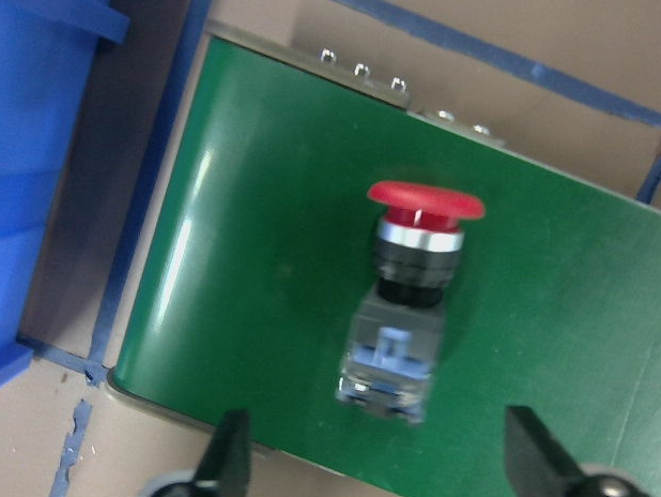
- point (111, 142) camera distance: 10.6 in
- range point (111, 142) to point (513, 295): 8.6 in
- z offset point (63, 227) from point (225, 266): 2.9 in
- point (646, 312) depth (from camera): 7.9 in
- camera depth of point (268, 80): 7.5 in
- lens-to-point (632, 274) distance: 7.8 in
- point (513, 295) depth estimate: 8.0 in
